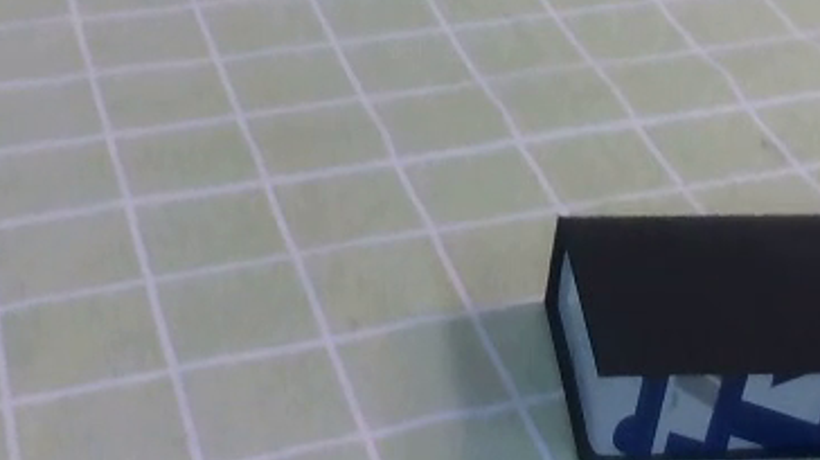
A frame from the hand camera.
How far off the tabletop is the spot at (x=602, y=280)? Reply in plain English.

Relative to the tabletop, the height of the spot at (x=602, y=280) is 3.7 cm.

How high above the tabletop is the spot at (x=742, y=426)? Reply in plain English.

Relative to the tabletop, the height of the spot at (x=742, y=426) is 1.5 cm.

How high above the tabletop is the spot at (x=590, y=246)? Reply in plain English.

Relative to the tabletop, the height of the spot at (x=590, y=246) is 3.8 cm.

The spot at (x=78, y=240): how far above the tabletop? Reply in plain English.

Relative to the tabletop, the height of the spot at (x=78, y=240) is 0.0 cm.

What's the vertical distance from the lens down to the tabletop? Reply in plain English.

The camera is 30.4 cm above the tabletop.

